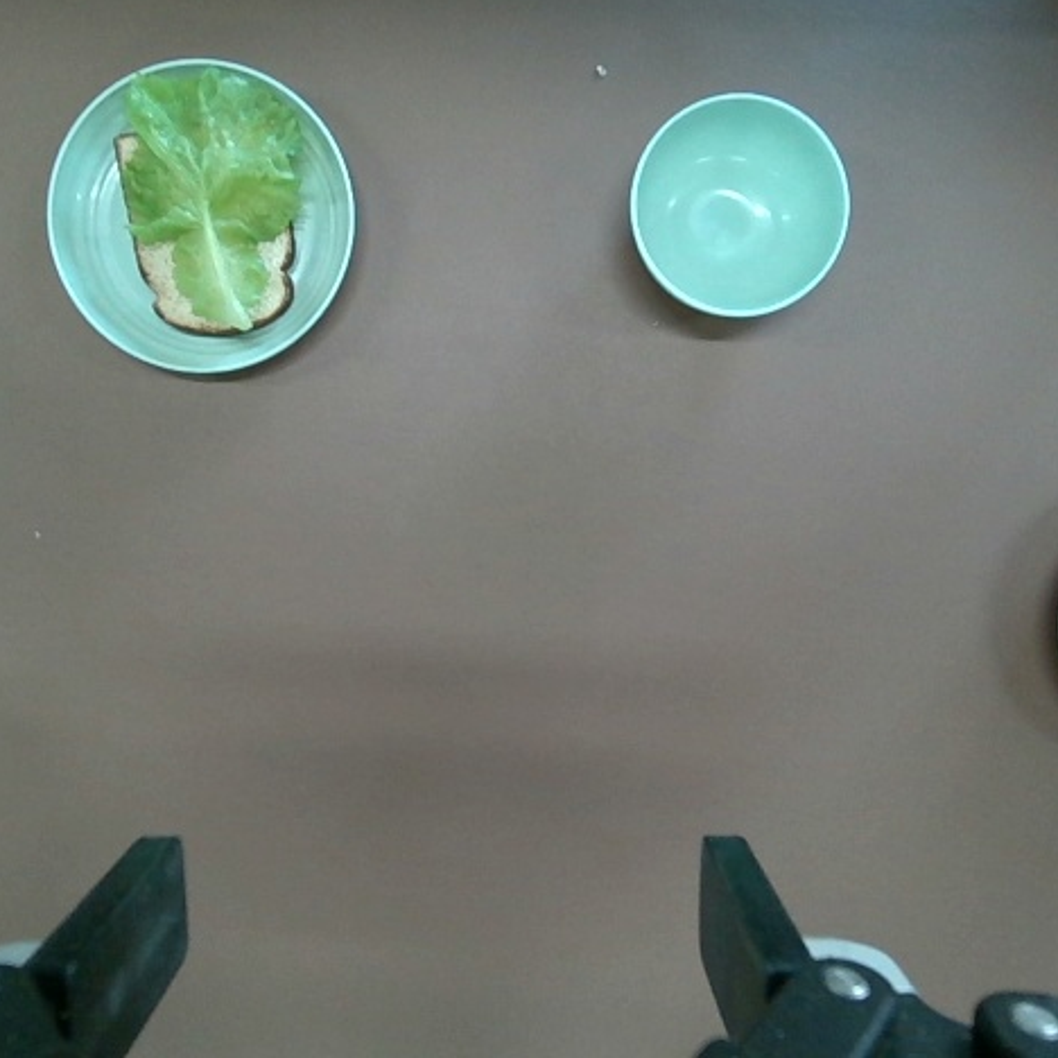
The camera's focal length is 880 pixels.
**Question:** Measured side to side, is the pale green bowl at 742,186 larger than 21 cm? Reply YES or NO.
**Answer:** NO

